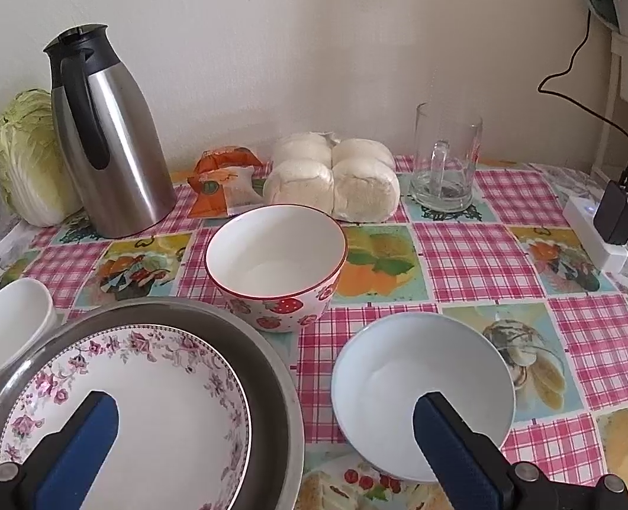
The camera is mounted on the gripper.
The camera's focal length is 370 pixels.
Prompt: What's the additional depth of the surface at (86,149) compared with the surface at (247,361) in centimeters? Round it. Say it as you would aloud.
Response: ten centimetres

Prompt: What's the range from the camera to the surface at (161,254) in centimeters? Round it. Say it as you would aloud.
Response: thirty-nine centimetres

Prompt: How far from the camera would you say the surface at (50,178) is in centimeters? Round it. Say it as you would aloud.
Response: forty centimetres

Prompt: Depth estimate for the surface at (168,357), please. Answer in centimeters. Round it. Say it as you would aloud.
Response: twenty-three centimetres

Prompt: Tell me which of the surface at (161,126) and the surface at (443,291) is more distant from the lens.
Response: the surface at (161,126)

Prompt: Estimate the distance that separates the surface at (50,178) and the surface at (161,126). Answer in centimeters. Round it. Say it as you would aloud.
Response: twenty-one centimetres

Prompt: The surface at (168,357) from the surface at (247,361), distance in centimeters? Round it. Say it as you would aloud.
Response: seven centimetres

